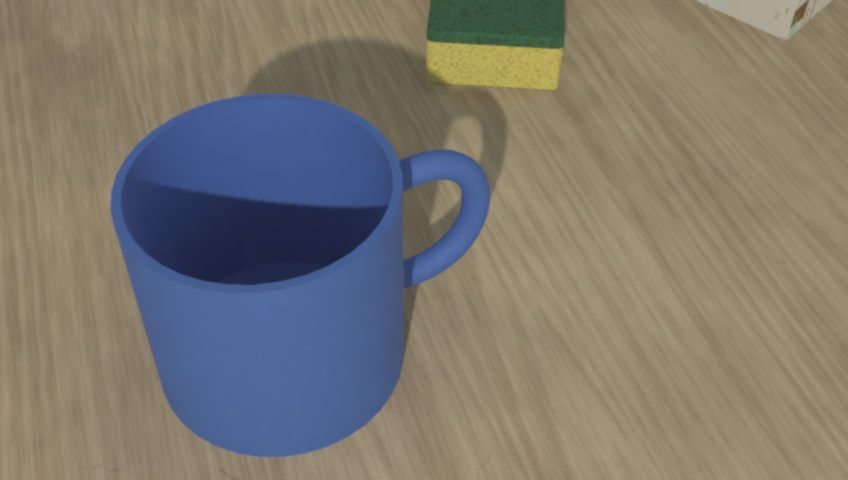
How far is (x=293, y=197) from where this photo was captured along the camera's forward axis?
1.191ft

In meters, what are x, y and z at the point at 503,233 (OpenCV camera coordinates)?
(0.032, -0.003, 0.405)

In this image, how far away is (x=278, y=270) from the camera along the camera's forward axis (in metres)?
0.384

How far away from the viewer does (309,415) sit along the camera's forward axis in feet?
1.050

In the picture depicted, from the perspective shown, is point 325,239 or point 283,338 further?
point 325,239

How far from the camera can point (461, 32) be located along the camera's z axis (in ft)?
1.471

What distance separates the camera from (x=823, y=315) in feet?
1.238

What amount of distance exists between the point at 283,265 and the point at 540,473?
12.6cm

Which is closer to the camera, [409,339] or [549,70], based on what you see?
[409,339]

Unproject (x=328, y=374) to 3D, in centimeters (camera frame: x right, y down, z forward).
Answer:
(-2.9, 4.1, 30.9)

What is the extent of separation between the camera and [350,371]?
315 mm

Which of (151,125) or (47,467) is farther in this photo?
(151,125)

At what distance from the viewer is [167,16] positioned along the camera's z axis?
50.6cm

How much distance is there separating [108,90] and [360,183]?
18.0 centimetres

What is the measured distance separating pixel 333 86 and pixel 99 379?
18.0 cm

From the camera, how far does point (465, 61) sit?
0.458 m

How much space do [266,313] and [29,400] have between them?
0.388ft

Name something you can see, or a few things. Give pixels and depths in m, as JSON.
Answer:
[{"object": "mug", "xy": [271, 225], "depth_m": 0.373}]
